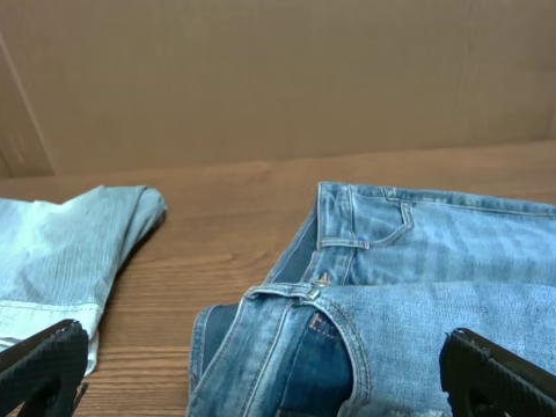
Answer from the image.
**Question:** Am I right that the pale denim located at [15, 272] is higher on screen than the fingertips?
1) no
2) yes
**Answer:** 2

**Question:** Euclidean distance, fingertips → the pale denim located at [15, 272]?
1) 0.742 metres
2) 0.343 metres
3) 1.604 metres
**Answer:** 2

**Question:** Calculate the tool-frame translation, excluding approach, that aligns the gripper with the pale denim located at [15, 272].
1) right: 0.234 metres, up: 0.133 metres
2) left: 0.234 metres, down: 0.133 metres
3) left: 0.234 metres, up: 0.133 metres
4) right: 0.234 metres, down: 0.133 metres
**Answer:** 2

